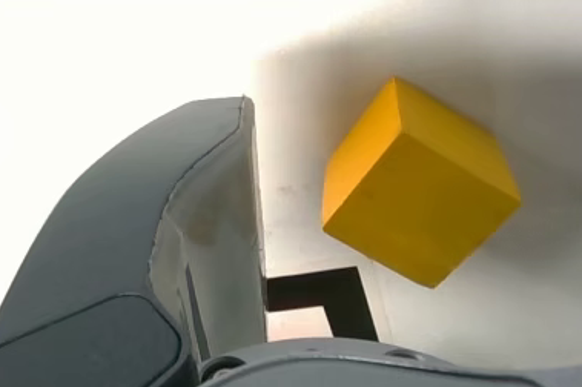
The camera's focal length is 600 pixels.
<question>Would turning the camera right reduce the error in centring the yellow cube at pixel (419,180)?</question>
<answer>yes</answer>
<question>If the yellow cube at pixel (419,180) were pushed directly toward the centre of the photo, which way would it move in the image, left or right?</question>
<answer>left</answer>
